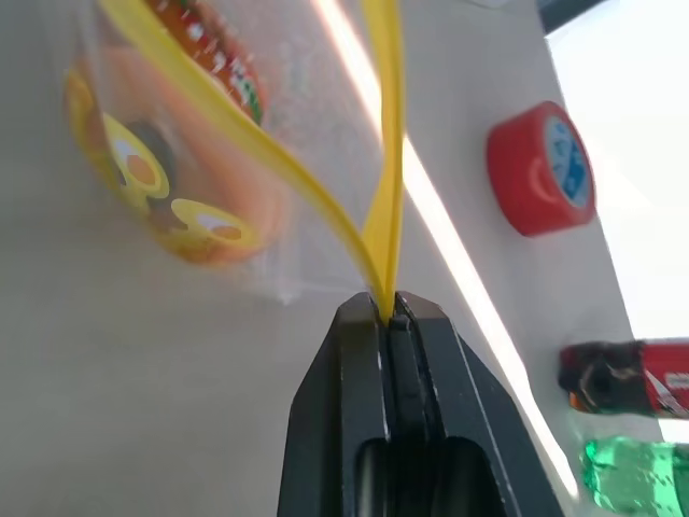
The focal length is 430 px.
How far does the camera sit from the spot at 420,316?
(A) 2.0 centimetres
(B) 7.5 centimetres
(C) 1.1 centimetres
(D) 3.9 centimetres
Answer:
(B)
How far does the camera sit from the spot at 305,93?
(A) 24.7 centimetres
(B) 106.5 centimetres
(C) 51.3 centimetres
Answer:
(A)
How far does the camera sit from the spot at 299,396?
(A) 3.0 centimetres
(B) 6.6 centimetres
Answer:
(B)
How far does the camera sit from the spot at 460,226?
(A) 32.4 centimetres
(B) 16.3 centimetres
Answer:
(A)
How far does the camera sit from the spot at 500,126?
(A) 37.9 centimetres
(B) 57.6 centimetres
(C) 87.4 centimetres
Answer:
(A)
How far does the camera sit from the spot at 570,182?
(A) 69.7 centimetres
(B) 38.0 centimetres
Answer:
(B)
